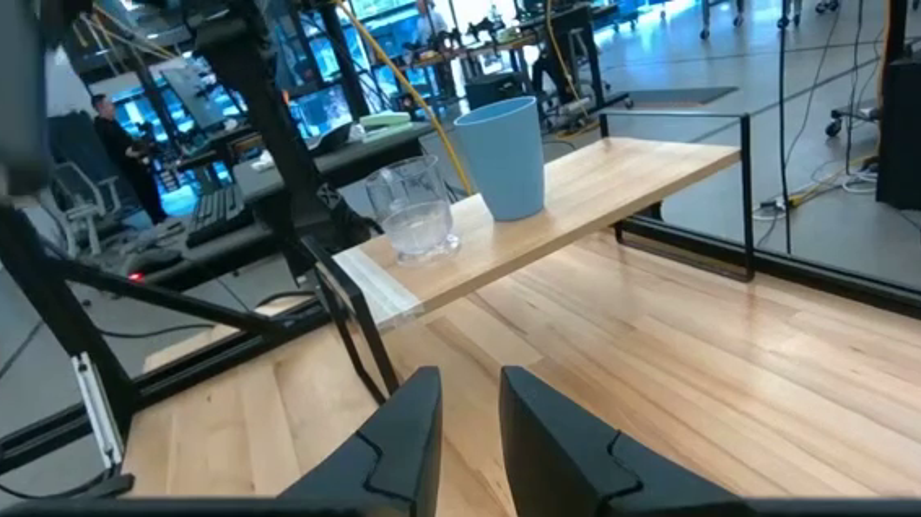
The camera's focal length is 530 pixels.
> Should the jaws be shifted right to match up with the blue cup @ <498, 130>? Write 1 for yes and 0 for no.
1
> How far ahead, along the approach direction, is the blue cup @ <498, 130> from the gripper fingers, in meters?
0.401m ahead.
